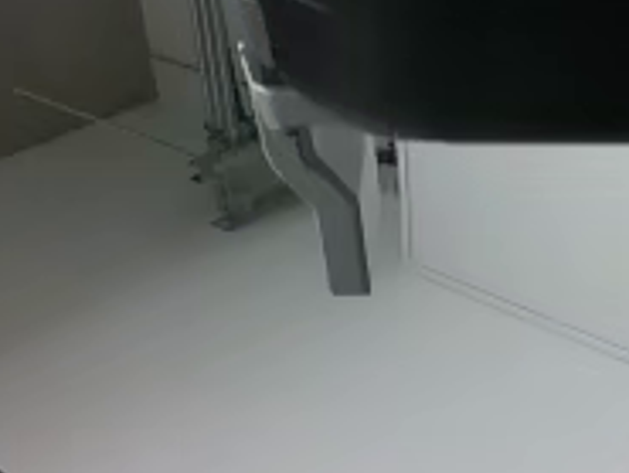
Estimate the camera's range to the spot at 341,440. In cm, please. about 159.2 centimeters
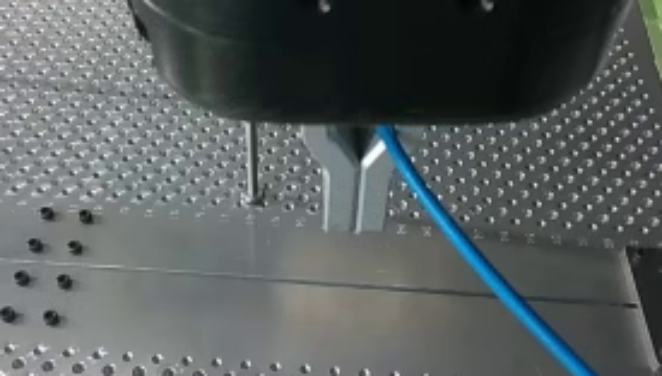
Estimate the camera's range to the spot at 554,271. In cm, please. about 56.2 centimeters
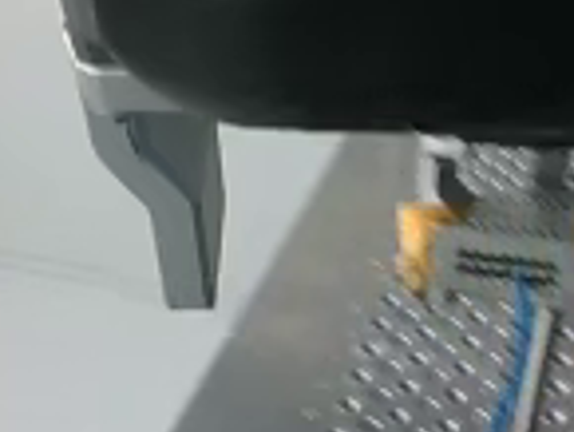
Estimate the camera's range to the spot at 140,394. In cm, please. about 157.5 centimeters
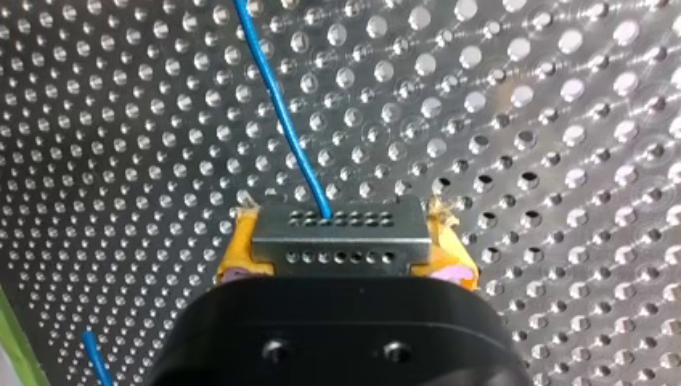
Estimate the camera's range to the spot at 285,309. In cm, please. about 8.1 centimeters
